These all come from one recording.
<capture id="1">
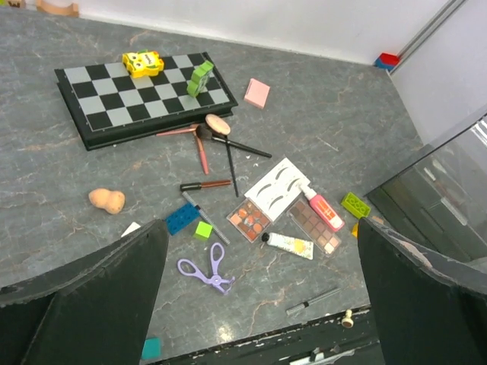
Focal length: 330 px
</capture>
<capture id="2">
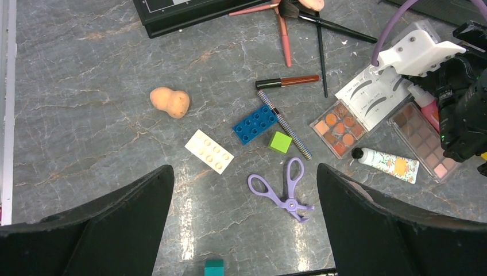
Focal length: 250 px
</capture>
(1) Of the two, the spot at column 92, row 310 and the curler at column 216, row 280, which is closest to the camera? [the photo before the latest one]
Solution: The spot at column 92, row 310.
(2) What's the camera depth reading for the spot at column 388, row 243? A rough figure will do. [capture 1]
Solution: 11 cm.
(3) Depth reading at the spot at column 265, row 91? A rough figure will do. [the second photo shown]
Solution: 38 cm.
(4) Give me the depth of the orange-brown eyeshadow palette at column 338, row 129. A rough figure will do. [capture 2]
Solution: 38 cm.
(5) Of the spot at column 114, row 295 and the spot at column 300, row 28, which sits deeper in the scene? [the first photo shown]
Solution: The spot at column 300, row 28.
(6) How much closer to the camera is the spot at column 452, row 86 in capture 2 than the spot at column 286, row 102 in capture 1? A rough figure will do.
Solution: 52 cm.
